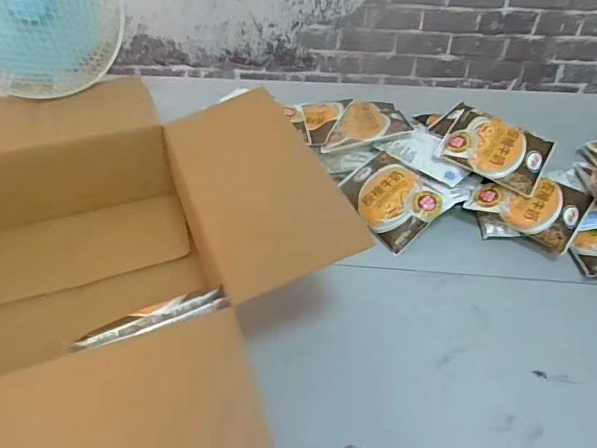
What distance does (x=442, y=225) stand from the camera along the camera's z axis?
26.31 inches

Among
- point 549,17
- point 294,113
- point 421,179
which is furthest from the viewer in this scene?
point 549,17

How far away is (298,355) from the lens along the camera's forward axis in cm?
54.6

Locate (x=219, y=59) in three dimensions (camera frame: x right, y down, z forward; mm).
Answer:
(-173, -358, 1104)

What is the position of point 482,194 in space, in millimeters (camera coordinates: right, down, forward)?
(242, -38, 647)

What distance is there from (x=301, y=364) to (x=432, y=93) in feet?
2.667

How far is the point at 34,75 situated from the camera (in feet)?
2.170

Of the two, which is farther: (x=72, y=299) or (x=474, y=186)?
(x=474, y=186)

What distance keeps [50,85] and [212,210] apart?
1.144 ft

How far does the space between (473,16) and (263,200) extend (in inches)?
30.63

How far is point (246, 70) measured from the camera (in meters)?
1.124

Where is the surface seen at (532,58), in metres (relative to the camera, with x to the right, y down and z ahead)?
(0.516, -0.361, 1.093)

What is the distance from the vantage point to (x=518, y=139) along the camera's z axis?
25.86 inches

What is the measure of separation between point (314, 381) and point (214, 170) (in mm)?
255

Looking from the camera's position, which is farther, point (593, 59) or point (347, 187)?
point (593, 59)

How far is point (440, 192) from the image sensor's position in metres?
0.655

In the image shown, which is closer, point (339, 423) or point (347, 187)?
point (339, 423)

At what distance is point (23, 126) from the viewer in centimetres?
60.2

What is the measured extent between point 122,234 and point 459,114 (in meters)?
0.488

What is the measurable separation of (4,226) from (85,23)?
11.00 inches

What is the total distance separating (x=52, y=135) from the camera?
1.960 feet

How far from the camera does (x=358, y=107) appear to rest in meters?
0.847

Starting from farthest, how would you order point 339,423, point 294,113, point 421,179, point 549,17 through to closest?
1. point 549,17
2. point 294,113
3. point 421,179
4. point 339,423
